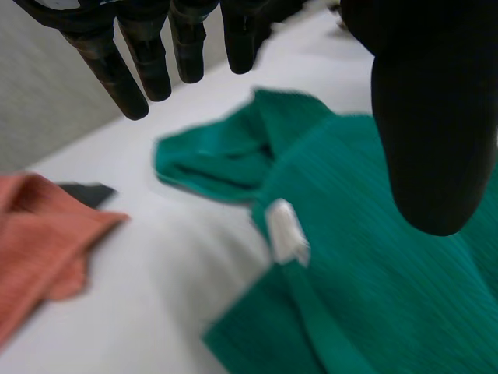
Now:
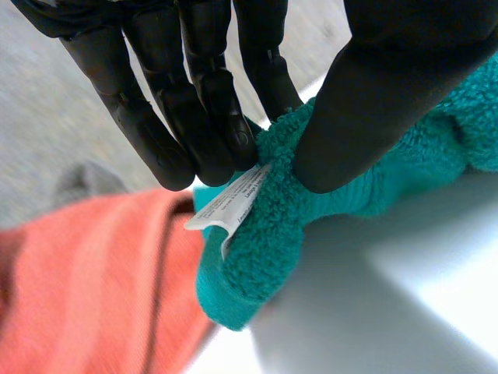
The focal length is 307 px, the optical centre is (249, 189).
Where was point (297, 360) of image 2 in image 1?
[100, 325]
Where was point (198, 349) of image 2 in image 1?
[21, 326]
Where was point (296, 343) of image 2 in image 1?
[102, 313]
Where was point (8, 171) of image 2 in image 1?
out of view
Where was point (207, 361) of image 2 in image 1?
[28, 335]
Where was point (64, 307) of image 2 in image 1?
out of view
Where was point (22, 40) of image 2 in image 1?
out of view
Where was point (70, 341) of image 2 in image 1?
out of view
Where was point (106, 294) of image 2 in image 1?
out of view
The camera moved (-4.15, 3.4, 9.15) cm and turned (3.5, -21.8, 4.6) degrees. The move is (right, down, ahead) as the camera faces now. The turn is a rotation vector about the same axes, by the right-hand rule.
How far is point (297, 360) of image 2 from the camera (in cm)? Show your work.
In image 1: (100, 325)
Lens distortion: small
Corrected for the turn = (100, 325) rotated by (-3.5, 21.8, -4.6) degrees = (236, 340)
Disparity in x = 236 − 297 = -61 px
Pixels from centre = 236 − 249 = -13 px
Depth = (focal length × move right − pixels from centre × move ahead) / disparity = (307 × (-4.15) − (-13) × 9.15) / (-61) = (-1274.05 − (-118.95)) / (-61) = -1155.1 / (-61) = 18.9 cm
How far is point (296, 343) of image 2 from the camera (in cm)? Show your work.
In image 1: (102, 313)
Lens distortion: small
Corrected for the turn = (102, 313) rotated by (-3.5, 21.8, -4.6) degrees = (237, 329)
Disparity in x = 237 − 296 = -59 px
Pixels from centre = 237 − 249 = -12 px
Depth = (focal length × move right − pixels from centre × move ahead) / disparity = (307 × (-4.15) − (-12) × 9.15) / (-59) = (-1274.05 − (-109.8)) / (-59) = -1164.25 / (-59) = 19.7 cm
